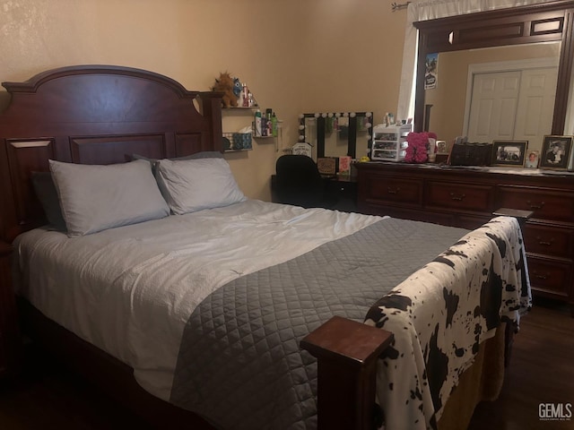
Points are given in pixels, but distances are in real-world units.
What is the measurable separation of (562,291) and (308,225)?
1.85m

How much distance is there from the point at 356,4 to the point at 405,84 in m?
0.88

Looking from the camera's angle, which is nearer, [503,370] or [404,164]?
[503,370]

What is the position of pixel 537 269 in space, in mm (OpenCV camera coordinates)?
(1713, 371, 2820)

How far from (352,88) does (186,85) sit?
1.60 metres

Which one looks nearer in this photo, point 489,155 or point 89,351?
point 89,351

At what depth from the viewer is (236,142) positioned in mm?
3480

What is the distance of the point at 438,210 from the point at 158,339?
2.44m

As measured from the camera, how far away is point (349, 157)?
3.92m

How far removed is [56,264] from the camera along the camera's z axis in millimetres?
1839

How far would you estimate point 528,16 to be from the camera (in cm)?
301

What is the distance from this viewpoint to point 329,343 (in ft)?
2.86

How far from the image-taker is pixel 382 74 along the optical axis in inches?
146

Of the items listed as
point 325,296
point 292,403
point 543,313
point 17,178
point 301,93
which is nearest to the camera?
point 292,403

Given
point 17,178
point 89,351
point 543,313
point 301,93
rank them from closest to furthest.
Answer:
point 89,351 < point 17,178 < point 543,313 < point 301,93

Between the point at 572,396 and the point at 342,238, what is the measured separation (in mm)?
1303

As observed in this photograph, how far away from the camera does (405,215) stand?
335 centimetres

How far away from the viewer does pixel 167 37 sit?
2.91 m

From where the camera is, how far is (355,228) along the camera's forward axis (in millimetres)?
2164

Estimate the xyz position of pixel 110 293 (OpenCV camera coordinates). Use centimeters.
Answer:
(-67, 30, 157)

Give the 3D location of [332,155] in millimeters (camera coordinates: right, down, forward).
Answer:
(447, -588, 4070)

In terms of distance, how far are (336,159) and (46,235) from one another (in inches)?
103

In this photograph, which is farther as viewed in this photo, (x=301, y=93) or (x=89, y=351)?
(x=301, y=93)
